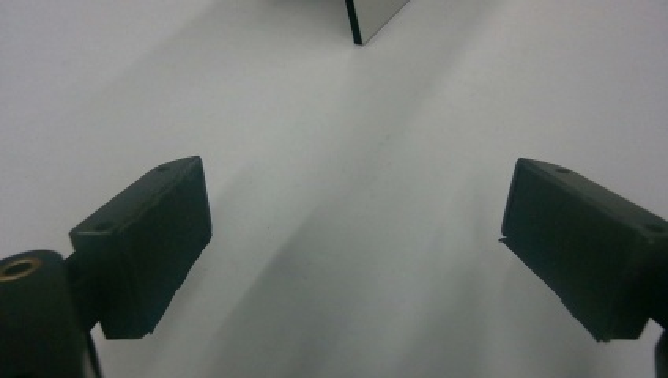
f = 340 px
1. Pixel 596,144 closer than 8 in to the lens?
Yes.
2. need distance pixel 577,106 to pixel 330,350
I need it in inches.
5.5 in.
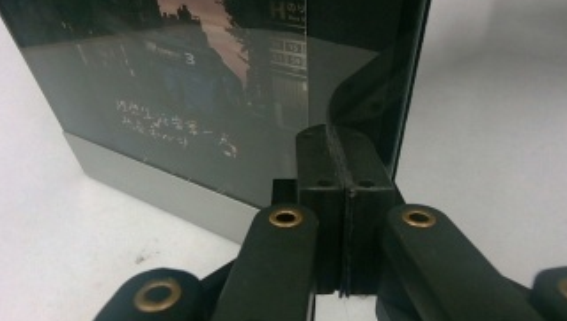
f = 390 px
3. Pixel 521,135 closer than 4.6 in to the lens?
No.
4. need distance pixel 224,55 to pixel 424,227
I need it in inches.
2.6 in.
